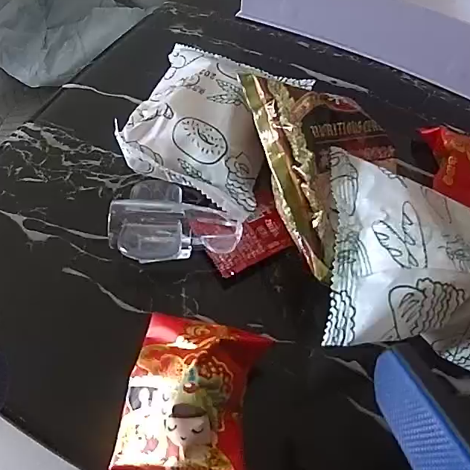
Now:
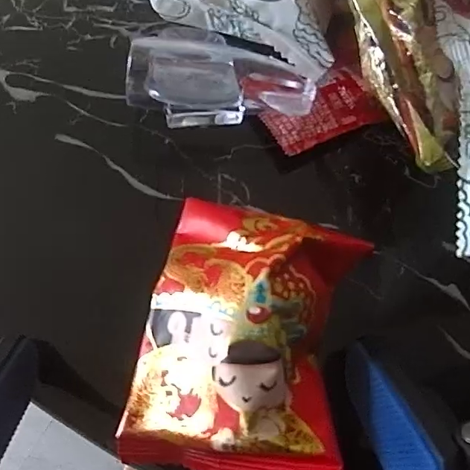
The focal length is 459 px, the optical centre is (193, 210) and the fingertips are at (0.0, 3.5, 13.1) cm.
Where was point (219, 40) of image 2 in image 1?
[176, 192]
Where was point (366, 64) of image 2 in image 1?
[278, 206]
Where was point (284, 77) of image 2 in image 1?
[222, 219]
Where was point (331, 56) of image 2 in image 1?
[254, 201]
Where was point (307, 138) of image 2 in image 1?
[240, 263]
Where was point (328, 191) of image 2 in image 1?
[269, 295]
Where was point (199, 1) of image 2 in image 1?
[159, 165]
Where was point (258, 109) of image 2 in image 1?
[203, 246]
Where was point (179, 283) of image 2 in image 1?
[145, 370]
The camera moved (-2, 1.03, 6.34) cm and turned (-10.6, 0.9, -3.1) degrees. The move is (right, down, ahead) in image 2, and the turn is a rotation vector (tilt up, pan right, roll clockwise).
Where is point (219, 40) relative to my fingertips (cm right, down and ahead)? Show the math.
Same point in image 1: (176, 192)
Lens distortion: too large to triangulate
Depth by eye ≈ 15.9 cm
Right of the camera ≈ 1.0 cm
Down from the camera ≈ -6.2 cm
Offset = (right, down, depth) − fingertips = (1.0, -6.2, 15.9) − (0.0, 3.5, 13.1) = (1.0, -9.7, 2.8) cm
Between the fingers? no
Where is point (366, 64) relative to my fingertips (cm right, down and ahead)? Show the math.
Same point in image 1: (278, 206)
Lens distortion: too large to triangulate
Depth by eye ≈ 13.6 cm
Right of the camera ≈ 5.6 cm
Down from the camera ≈ -4.7 cm
Offset = (right, down, depth) − fingertips = (5.6, -4.7, 13.6) − (0.0, 3.5, 13.1) = (5.6, -8.2, 0.5) cm
Between the fingers? no
